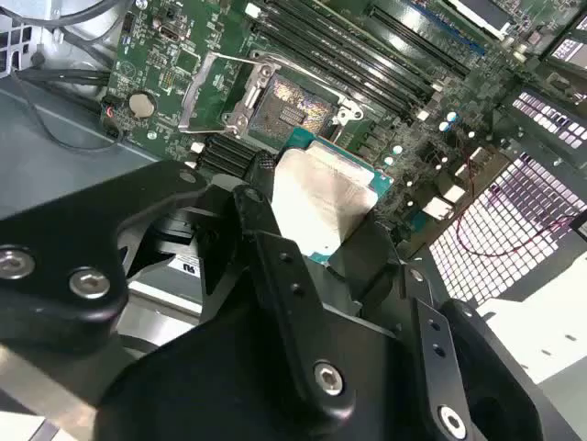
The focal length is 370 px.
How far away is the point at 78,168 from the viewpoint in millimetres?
271

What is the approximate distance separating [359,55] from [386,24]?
28 mm

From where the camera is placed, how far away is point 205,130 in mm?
311

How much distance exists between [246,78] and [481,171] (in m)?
0.211

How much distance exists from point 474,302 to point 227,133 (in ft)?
0.775

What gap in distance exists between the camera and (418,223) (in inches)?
13.93

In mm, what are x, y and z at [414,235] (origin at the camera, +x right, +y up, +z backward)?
(120, -16, -358)

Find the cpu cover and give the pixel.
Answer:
(193,96)

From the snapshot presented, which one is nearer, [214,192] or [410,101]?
[214,192]

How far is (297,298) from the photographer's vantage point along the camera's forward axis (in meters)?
0.076

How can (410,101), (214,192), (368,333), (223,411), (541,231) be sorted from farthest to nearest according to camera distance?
(410,101)
(541,231)
(214,192)
(368,333)
(223,411)

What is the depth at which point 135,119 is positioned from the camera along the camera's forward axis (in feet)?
1.013

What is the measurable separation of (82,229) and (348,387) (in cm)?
5.8

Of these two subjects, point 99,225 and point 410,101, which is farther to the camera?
point 410,101

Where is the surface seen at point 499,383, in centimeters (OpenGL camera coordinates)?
(5.3, -4.2, -9.3)

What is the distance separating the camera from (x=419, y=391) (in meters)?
0.071

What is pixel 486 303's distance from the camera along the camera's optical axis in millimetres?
236

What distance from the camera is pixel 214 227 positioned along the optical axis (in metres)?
0.106
